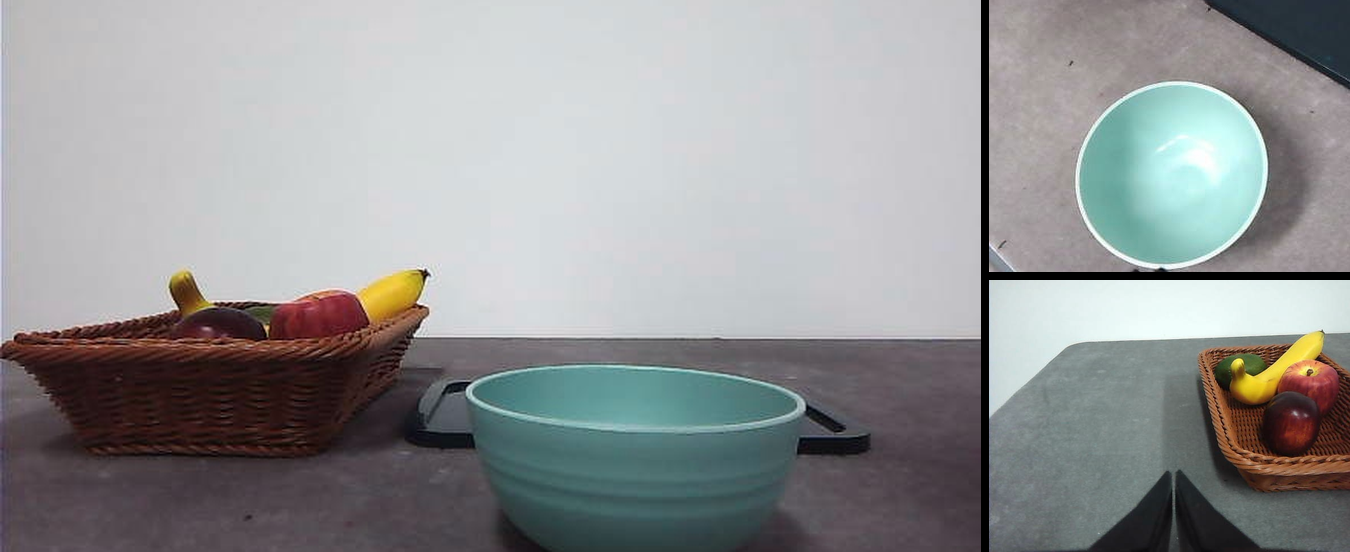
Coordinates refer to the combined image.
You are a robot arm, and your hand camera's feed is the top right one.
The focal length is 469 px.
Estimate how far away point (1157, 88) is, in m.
0.318
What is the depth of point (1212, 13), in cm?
37.6
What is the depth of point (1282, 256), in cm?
30.8
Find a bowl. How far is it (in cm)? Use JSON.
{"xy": [1171, 175], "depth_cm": 34.4}
